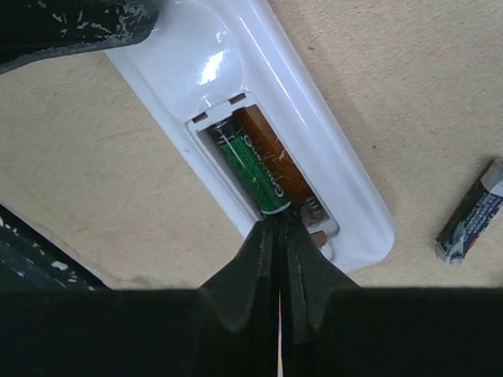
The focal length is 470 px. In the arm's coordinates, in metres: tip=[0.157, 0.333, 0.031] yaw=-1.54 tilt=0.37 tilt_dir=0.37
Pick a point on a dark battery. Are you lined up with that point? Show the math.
Dark battery: pixel (490, 190)
Spot straight below the gripper: (289, 180)
Error right in the image: about 0.066 m
Error up in the image: about 0.007 m (measured in the arm's xy plane; from this camera angle, the point appears below the landing spot)
Image right, in the arm's axes = (cos(yaw), sin(yaw)) = (cos(-1.54), sin(-1.54)) = (0.031, -1.000)
Image up, in the arm's axes = (-sin(yaw), cos(yaw)) = (1.000, 0.031)
Move = error right * image right + error up * image up = 0.066 * (0.031, -1.000) + 0.007 * (1.000, 0.031) = (0.009, -0.066) m
New position = tip + move = (0.157, 0.333) + (0.009, -0.066) = (0.166, 0.267) m
Length of the move = sqrt(0.009^2 + (-0.066)^2) = 0.067 m
Lined up (within 0.02 m)? 0.067 >= 0.02, so no
